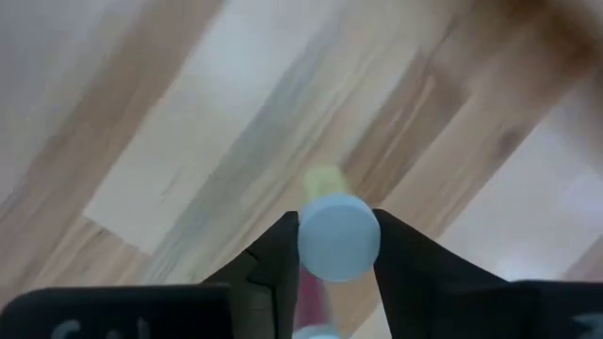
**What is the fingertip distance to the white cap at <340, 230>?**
1.9 centimetres

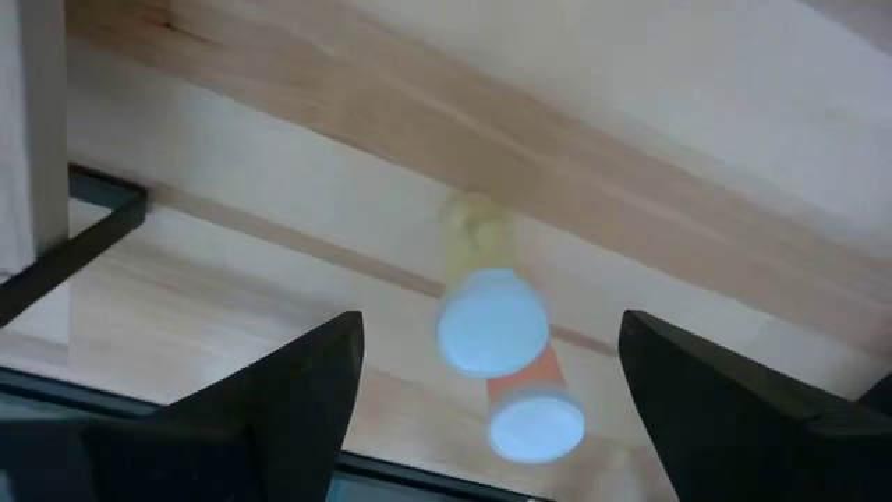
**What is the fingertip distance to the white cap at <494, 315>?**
0.5 centimetres

